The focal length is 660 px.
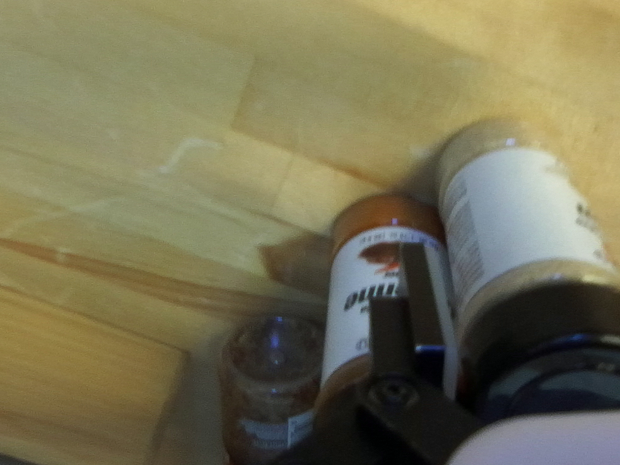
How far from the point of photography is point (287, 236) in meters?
0.25

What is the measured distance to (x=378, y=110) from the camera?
22.0 cm

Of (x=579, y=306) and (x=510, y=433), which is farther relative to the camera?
(x=579, y=306)

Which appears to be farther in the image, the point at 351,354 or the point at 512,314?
the point at 351,354

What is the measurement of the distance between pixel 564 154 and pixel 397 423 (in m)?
0.15

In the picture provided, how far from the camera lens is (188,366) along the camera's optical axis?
292 mm

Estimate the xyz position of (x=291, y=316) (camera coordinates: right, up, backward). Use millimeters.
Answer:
(-7, -34, -271)

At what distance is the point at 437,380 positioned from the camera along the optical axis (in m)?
0.11

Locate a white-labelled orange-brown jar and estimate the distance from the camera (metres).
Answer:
[362, 276], 0.199 metres

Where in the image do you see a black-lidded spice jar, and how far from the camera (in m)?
(526, 233), 0.165 m

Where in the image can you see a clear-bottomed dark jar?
(269, 371)

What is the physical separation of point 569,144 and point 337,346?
10.8 cm

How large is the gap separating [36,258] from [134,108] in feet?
0.27

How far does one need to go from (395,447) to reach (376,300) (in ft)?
0.14

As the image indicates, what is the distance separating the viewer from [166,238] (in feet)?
0.84

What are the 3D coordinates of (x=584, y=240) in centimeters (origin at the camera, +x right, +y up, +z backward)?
(6.9, -0.2, -16.2)

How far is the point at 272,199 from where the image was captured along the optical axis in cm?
24.2

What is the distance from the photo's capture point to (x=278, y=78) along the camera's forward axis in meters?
0.22

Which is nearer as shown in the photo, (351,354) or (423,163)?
(351,354)

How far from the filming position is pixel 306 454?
0.10m
